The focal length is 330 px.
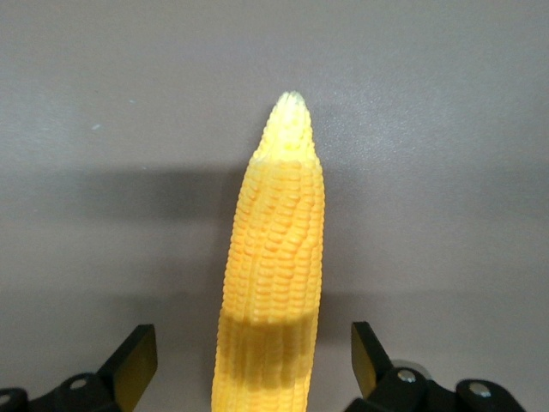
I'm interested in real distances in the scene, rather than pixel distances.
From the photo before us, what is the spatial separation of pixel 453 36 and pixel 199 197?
0.491 feet

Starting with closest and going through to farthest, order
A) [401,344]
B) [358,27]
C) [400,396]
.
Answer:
[400,396] → [358,27] → [401,344]

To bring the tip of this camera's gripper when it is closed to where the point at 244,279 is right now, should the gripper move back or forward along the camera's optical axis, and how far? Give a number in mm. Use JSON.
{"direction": "back", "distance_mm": 23}

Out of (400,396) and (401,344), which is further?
(401,344)

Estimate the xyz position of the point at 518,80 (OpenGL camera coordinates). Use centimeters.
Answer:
(11.9, 6.3, -16.2)

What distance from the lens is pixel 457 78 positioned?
0.534 feet

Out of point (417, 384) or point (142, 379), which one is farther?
point (142, 379)

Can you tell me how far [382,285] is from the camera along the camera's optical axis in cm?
17.9

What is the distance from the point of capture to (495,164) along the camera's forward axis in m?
0.17

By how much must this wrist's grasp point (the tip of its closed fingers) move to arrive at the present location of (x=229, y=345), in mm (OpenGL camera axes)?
(-10, 0, 20)

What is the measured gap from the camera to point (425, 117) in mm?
166

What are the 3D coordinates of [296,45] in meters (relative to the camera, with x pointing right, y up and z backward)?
(0.010, 0.080, -0.163)

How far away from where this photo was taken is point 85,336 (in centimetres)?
18.7

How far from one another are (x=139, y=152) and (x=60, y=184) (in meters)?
0.05

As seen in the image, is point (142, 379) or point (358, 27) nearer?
point (142, 379)

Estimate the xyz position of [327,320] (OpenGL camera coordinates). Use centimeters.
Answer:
(2.8, -6.3, -18.3)

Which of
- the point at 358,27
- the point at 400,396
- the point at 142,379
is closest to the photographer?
the point at 400,396

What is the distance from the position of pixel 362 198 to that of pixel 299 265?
56 mm

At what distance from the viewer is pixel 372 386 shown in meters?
0.11

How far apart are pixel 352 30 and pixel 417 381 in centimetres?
15.2

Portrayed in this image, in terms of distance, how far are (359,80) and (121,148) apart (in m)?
0.13

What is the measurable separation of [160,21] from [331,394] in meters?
0.22

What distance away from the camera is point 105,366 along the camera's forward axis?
0.376 ft

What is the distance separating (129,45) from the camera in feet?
0.54

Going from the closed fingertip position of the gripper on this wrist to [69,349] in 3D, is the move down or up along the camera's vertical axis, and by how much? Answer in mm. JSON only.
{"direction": "down", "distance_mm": 22}

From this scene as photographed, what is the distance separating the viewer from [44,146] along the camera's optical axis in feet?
0.57

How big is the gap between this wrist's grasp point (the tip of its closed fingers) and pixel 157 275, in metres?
0.06
